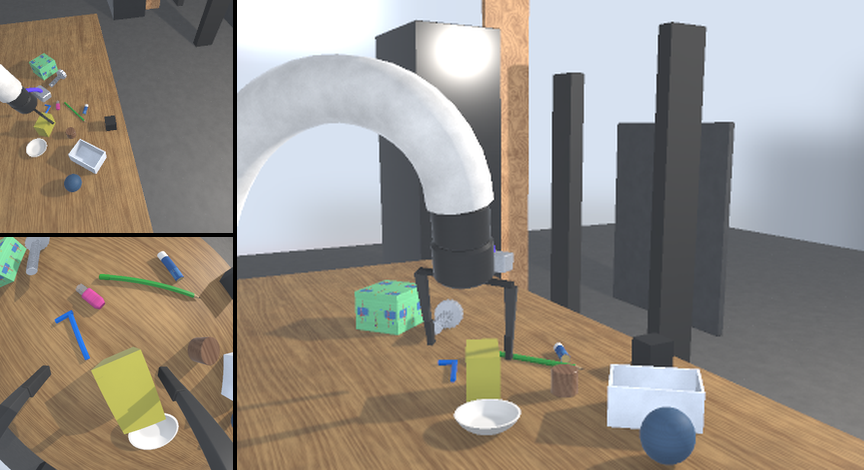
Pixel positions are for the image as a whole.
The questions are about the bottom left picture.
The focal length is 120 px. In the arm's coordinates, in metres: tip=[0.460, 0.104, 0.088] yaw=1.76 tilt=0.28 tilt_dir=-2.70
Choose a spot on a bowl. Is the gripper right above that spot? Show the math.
Bowl: pixel (155, 434)
Spot straight below the gripper: (108, 362)
Offset right in the image ≈ 0.074 m
Offset up in the image ≈ -0.117 m
Image right, in the arm's axes = (cos(yaw), sin(yaw)) = (cos(1.76), sin(1.76)) = (-0.188, 0.982)
Image up, in the arm's axes = (-sin(yaw), cos(yaw)) = (-0.982, -0.188)
Move = offset right × image right + offset up × image up = 0.074 × (-0.188, 0.982) + (-0.117) × (-0.982, -0.188) = (0.101, 0.095) m
Goal = tip + move = (0.460, 0.104) + (0.101, 0.095) = (0.561, 0.199) m
Length of the move = √(0.101² + 0.095²) = 0.139 m
Lined up (within 0.02 m)? 0.139 ≥ 0.02, so no
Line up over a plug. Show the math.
Plug: pixel (90, 296)
Spot straight below the gripper: (108, 362)
Offset right in the image ≈ -0.022 m
Offset up in the image ≈ 0.083 m
Image right, in the arm's axes = (cos(yaw), sin(yaw)) = (cos(1.76), sin(1.76)) = (-0.188, 0.982)
Image up, in the arm's axes = (-sin(yaw), cos(yaw)) = (-0.982, -0.188)
Move = offset right × image right + offset up × image up = -0.022 × (-0.188, 0.982) + 0.083 × (-0.982, -0.188) = (-0.077, -0.037) m
Goal = tip + move = (0.460, 0.104) + (-0.077, -0.037) = (0.383, 0.067) m
Length of the move = √((-0.077)² + (-0.037)²) = 0.085 m
Already lined up (within 0.02 m)? 0.085 ≥ 0.02, so no
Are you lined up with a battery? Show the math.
Battery: pixel (170, 266)
Spot straight below the gripper: (108, 362)
Offset right in the image ≈ 0.086 m
Offset up in the image ≈ 0.134 m
Image right, in the arm's axes = (cos(yaw), sin(yaw)) = (cos(1.76), sin(1.76)) = (-0.188, 0.982)
Image up, in the arm's axes = (-sin(yaw), cos(yaw)) = (-0.982, -0.188)
Move = offset right × image right + offset up × image up = 0.086 × (-0.188, 0.982) + 0.134 × (-0.982, -0.188) = (-0.148, 0.059) m
Goal = tip + move = (0.460, 0.104) + (-0.148, 0.059) = (0.312, 0.163) m
Length of the move = √((-0.148)² + 0.059²) = 0.159 m
Lined up (within 0.02 m)? 0.159 ≥ 0.02, so no
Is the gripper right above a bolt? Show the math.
Bolt: pixel (35, 252)
Spot straight below the gripper: (108, 362)
Offset right in the image ≈ -0.120 m
Offset up in the image ≈ 0.177 m
Image right, in the arm's axes = (cos(yaw), sin(yaw)) = (cos(1.76), sin(1.76)) = (-0.188, 0.982)
Image up, in the arm's axes = (-sin(yaw), cos(yaw)) = (-0.982, -0.188)
Move = offset right × image right + offset up × image up = -0.120 × (-0.188, 0.982) + 0.177 × (-0.982, -0.188) = (-0.151, -0.151) m
Goal = tip + move = (0.460, 0.104) + (-0.151, -0.151) = (0.309, -0.047) m
Length of the move = √((-0.151)² + (-0.151)²) = 0.214 m
Lined up (within 0.02 m)? 0.214 ≥ 0.02, so no
